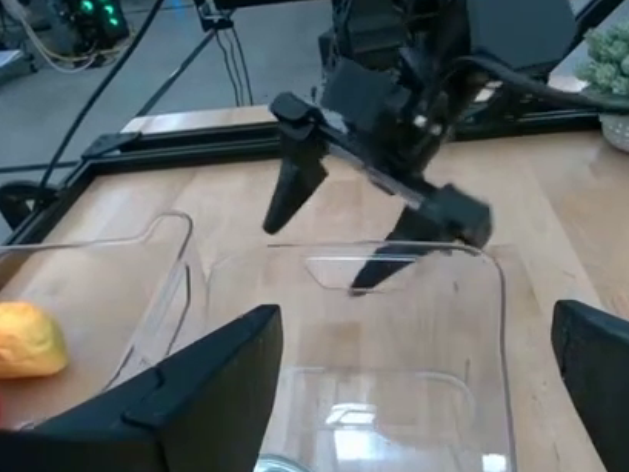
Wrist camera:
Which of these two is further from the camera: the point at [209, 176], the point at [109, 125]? point at [109, 125]
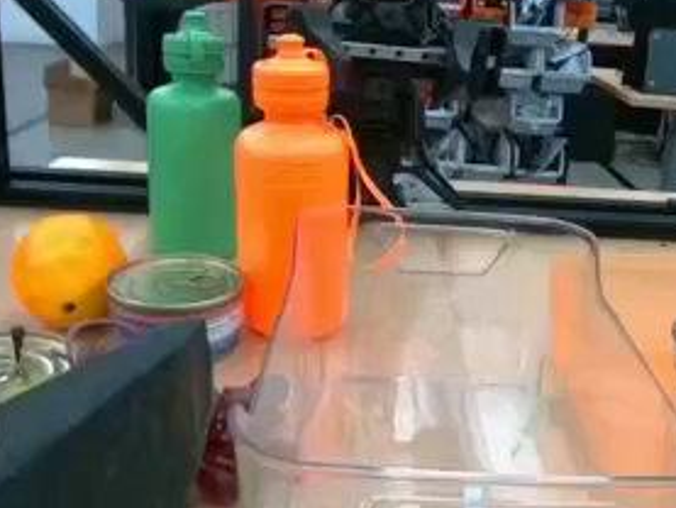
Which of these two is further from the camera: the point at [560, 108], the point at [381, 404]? point at [560, 108]
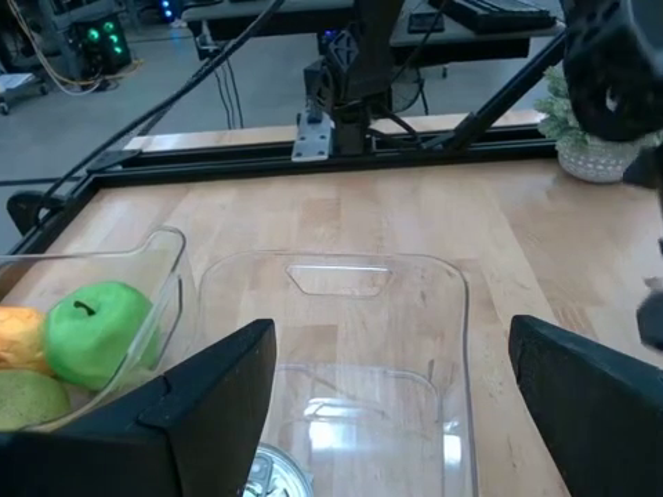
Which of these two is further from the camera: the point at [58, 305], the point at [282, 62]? point at [282, 62]
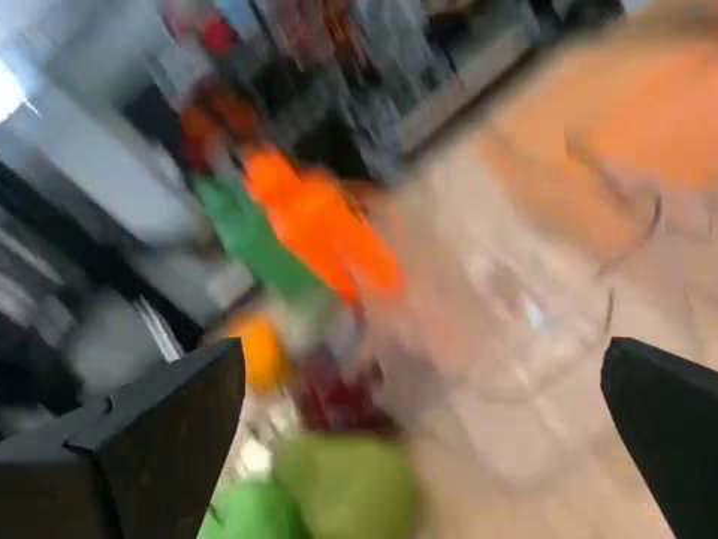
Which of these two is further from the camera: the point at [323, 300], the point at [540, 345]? point at [323, 300]
